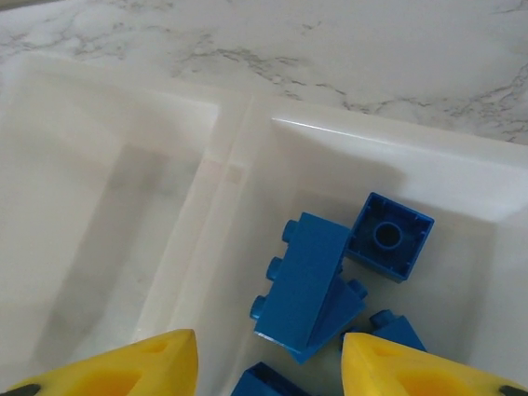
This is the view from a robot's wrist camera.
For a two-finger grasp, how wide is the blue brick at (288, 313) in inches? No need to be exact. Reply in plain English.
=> Somewhere near 1 inch.
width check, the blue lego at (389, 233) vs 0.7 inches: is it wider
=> yes
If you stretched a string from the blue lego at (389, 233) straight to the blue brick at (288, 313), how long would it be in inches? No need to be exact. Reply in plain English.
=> About 3 inches.
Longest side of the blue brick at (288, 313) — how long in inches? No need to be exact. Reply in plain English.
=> I'd guess 2 inches.
